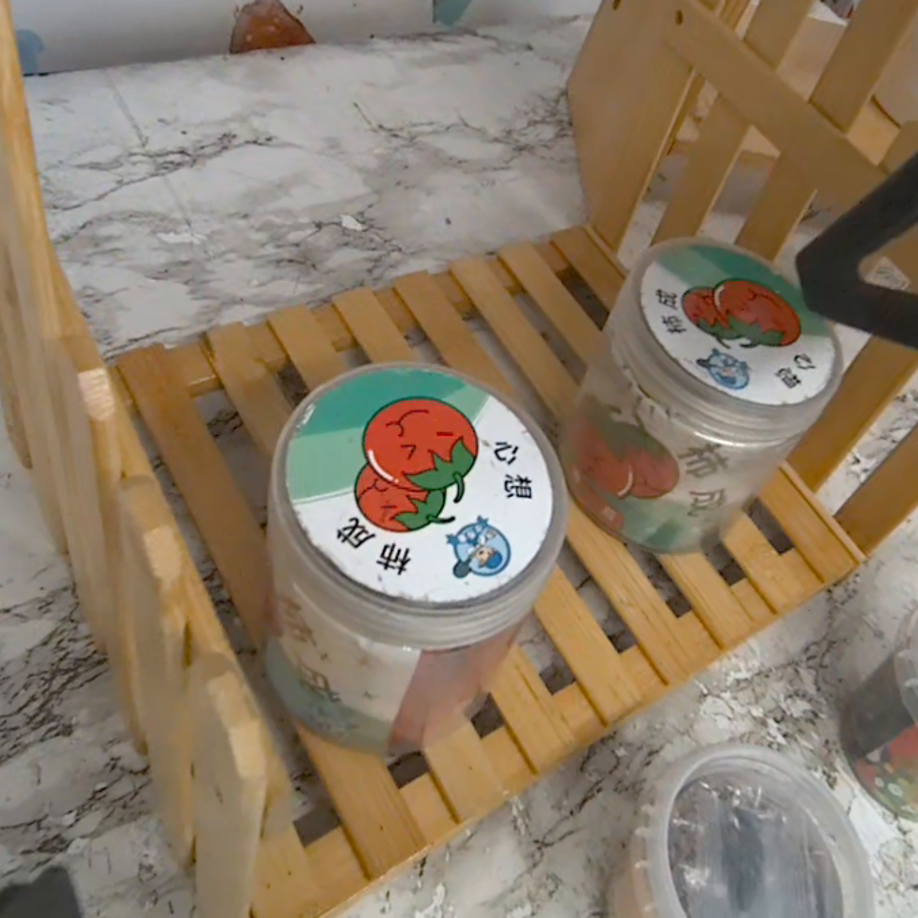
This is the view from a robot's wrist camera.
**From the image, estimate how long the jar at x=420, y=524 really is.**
4.4 inches

